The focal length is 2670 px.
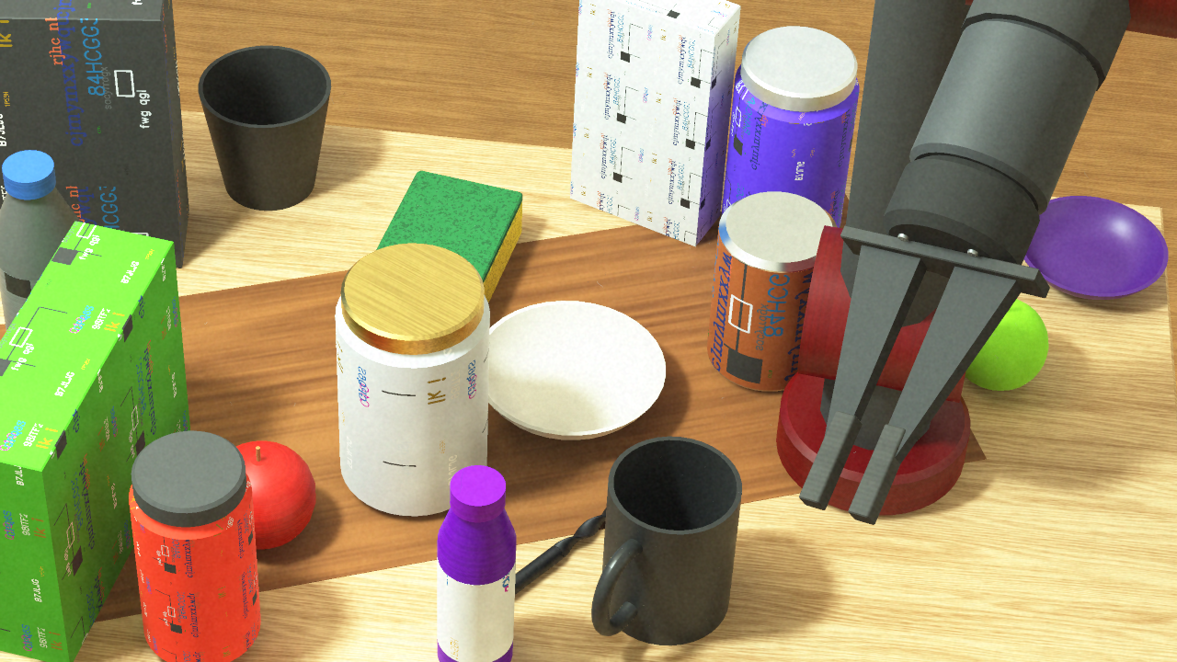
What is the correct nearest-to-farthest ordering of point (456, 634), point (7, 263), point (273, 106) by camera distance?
1. point (456, 634)
2. point (7, 263)
3. point (273, 106)

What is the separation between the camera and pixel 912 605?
5.134ft

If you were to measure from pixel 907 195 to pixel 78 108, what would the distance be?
26.86 inches

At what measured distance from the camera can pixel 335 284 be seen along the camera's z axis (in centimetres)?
174.5

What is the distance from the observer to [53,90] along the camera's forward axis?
5.396 feet

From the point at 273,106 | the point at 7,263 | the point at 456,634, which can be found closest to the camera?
the point at 456,634

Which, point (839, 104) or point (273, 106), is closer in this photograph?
point (839, 104)

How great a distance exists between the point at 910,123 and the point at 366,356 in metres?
0.338

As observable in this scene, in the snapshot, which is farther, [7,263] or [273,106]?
[273,106]

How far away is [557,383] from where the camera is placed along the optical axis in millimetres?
1680

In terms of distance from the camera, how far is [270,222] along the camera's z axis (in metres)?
1.787

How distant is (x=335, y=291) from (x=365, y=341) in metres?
0.236

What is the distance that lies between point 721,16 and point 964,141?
549 millimetres

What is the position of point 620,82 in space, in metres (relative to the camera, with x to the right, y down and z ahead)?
(0.021, -0.161, 1.727)

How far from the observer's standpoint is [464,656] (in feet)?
4.907

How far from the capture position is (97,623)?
1530 mm

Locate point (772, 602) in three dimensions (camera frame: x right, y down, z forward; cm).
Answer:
(10.8, 15.9, 156.2)

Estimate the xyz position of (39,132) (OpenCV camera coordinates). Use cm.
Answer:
(-34.3, -12.4, 166.7)

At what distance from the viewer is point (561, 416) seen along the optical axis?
1660mm

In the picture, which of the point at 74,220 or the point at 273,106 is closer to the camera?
the point at 74,220

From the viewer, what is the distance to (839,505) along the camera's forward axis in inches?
63.41

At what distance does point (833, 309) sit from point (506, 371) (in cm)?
24.3

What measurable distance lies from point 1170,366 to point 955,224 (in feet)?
2.062
